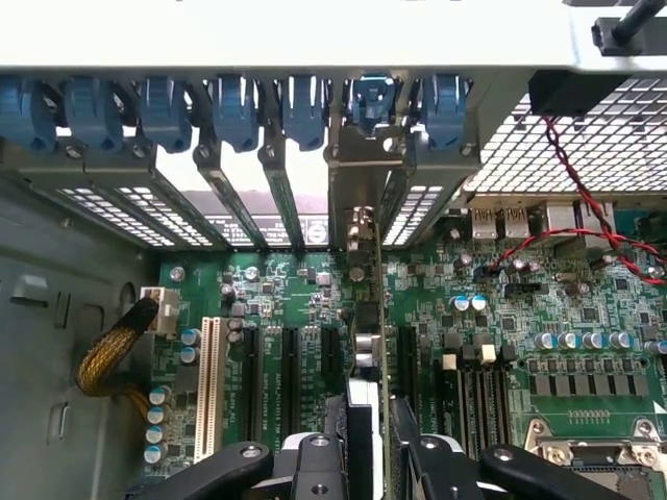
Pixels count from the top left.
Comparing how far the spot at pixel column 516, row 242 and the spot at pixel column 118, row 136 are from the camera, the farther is the spot at pixel column 516, row 242.
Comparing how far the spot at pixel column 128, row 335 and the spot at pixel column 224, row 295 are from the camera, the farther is the spot at pixel column 224, row 295.
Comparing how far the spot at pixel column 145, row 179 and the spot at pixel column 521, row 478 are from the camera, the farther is the spot at pixel column 145, row 179.
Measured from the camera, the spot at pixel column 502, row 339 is 22.2 cm away.
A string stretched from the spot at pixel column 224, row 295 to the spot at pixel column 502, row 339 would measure 15.3 cm.
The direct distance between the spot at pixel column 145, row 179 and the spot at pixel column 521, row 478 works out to 13.4 cm.
